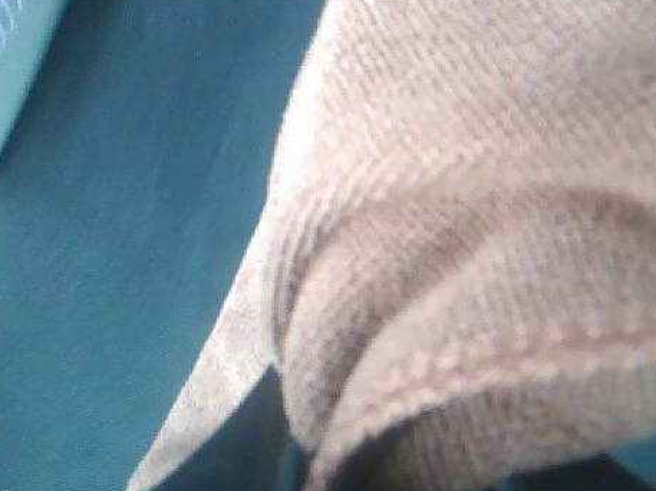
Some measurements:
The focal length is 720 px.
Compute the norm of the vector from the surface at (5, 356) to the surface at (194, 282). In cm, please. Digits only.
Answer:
14.2
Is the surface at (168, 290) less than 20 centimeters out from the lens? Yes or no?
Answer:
no
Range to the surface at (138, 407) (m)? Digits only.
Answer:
0.393
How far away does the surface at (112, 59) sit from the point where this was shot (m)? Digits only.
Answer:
0.395
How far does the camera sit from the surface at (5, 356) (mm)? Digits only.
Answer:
439
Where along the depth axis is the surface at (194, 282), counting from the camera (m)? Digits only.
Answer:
0.375
